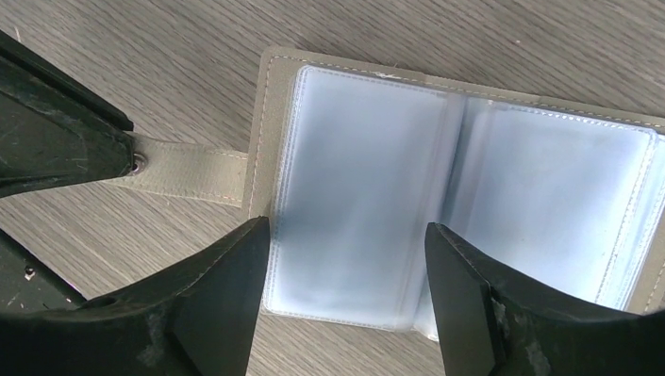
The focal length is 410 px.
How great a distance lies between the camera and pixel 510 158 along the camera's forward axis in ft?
0.452

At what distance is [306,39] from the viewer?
16.5cm

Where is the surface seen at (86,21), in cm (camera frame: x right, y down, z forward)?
(-11.5, -7.8, 19.5)

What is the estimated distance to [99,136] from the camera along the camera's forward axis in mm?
116

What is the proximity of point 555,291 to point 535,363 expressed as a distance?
30 mm

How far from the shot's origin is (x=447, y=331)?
11.2 centimetres

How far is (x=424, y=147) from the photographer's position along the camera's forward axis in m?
0.141

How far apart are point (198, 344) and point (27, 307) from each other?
22.4cm

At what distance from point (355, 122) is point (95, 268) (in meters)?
0.174

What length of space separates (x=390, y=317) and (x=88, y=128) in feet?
0.396

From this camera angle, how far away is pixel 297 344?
0.647ft

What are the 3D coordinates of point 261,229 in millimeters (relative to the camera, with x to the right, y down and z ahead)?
(-24, 14, 142)

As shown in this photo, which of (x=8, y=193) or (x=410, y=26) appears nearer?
(x=8, y=193)

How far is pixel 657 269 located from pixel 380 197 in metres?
0.105

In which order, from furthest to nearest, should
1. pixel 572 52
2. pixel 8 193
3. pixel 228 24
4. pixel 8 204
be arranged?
1. pixel 8 204
2. pixel 228 24
3. pixel 572 52
4. pixel 8 193

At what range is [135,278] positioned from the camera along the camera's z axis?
21.9cm

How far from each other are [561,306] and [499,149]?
0.078 meters

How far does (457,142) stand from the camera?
5.55 inches

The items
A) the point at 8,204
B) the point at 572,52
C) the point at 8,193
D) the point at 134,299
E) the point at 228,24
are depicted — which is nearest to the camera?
the point at 134,299

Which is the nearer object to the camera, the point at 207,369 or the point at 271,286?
the point at 207,369

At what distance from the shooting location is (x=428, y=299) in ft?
0.513

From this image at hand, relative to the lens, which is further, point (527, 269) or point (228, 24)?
point (228, 24)

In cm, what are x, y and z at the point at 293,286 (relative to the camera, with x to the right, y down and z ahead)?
(-1.5, 3.8, 15.7)
